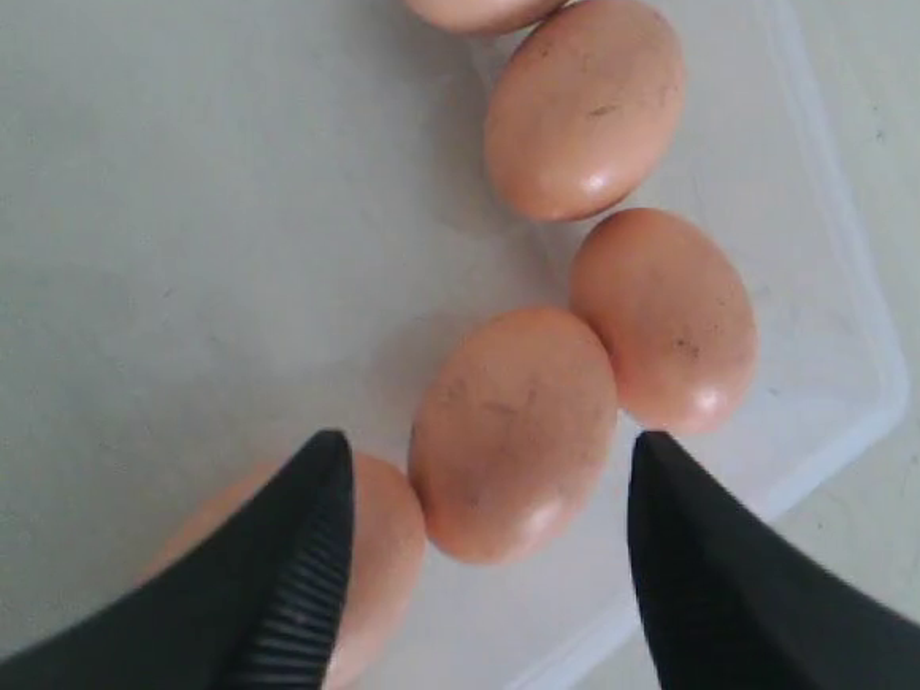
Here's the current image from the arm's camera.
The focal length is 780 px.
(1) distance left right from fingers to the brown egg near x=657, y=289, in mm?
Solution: right by 36 mm
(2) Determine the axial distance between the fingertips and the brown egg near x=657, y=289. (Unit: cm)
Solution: around 6.7 cm
